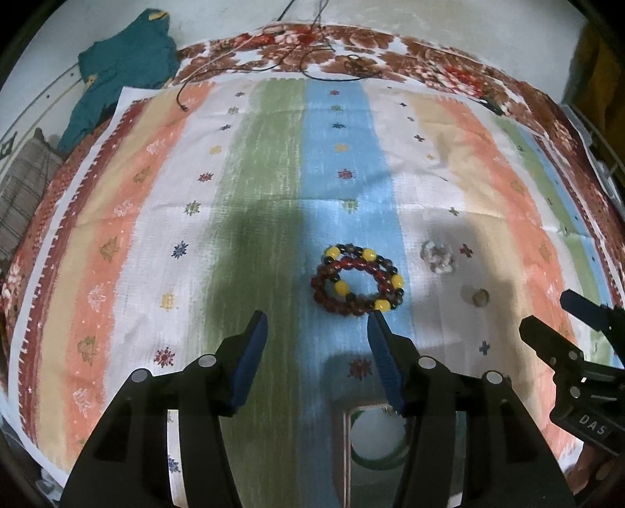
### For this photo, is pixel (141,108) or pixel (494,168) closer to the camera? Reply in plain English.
Between pixel (141,108) and pixel (494,168), the one that comes first in depth is pixel (494,168).

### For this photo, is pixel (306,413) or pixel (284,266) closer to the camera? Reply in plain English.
Between pixel (306,413) and pixel (284,266), the one that comes first in depth is pixel (306,413).

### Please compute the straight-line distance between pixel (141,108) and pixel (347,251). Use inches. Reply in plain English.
The segment joining pixel (141,108) and pixel (347,251) has a length of 24.5 inches.

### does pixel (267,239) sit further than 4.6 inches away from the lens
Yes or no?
yes

